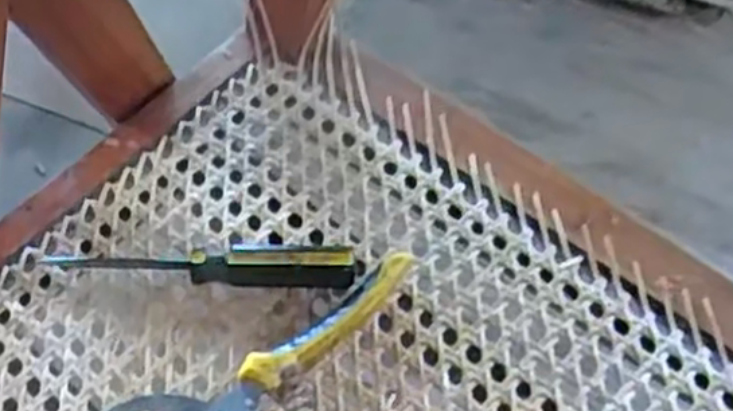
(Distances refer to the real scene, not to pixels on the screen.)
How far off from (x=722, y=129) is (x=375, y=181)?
79.5cm

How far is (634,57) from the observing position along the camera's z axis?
127.9cm

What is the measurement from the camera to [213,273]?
50.0 centimetres

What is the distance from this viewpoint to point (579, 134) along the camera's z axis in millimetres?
1190

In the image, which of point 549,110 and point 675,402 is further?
point 549,110

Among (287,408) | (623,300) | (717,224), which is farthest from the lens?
(717,224)

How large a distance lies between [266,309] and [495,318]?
0.387 feet

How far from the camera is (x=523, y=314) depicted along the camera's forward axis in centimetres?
52.7

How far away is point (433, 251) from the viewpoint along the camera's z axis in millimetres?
544

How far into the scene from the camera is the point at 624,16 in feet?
4.307

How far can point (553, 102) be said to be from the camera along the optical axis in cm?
121.6

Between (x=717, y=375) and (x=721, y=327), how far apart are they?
26mm

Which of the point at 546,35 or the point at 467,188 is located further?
the point at 546,35

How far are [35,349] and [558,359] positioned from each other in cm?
26.7

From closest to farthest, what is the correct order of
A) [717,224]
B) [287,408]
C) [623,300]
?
1. [287,408]
2. [623,300]
3. [717,224]

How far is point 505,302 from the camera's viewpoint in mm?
530

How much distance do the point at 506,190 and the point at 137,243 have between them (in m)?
0.207

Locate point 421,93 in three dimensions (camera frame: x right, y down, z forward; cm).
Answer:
(3.0, -6.5, 59.6)

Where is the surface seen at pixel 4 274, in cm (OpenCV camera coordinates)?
(-19.5, 3.7, 50.9)

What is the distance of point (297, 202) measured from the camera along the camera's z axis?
1.820 feet

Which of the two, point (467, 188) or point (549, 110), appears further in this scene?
point (549, 110)

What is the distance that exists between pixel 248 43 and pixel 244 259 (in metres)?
0.168

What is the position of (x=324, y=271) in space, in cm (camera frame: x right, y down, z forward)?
(-2.2, 3.5, 51.0)
